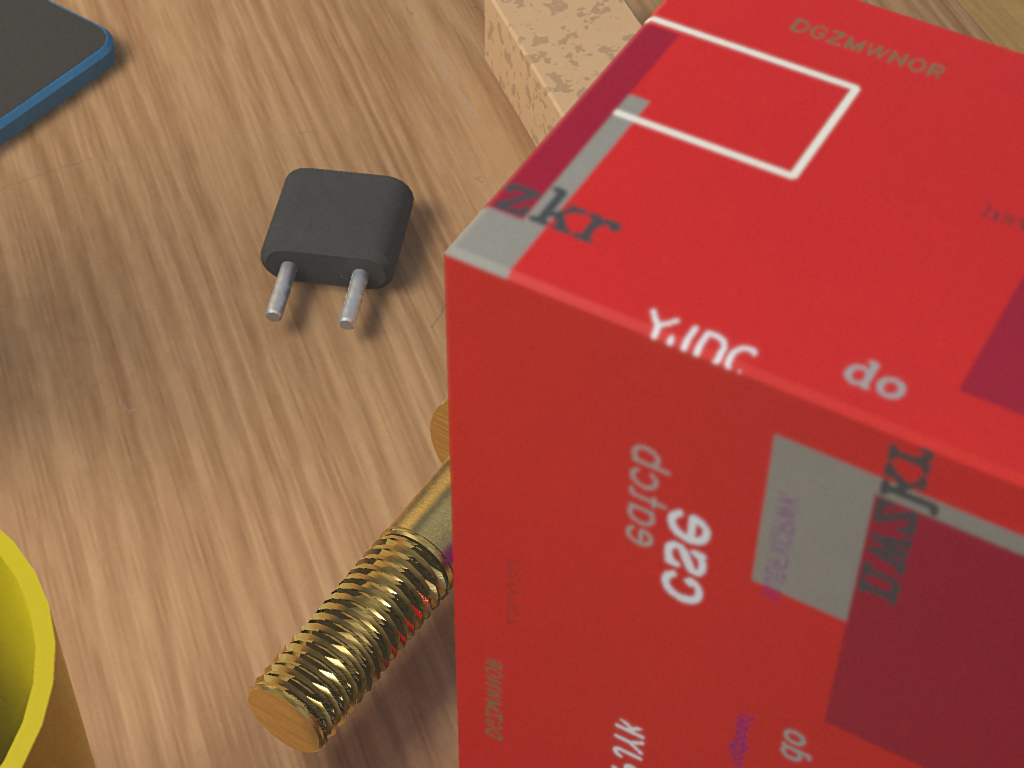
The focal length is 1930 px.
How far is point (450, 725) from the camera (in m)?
0.418
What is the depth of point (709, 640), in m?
0.228
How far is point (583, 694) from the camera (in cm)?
25.1
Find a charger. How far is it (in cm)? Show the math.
Pixel: (335, 235)
Endpoints: (268, 231), (395, 266)
Size in the image = sqrt((395 - 268)^2 + (266 - 231)^2) = 132 px
Actual size ≈ 3.5 cm
Distance = focal length * actual size / size in the image = 1930 * 3.5 / 132 = 51.2 cm
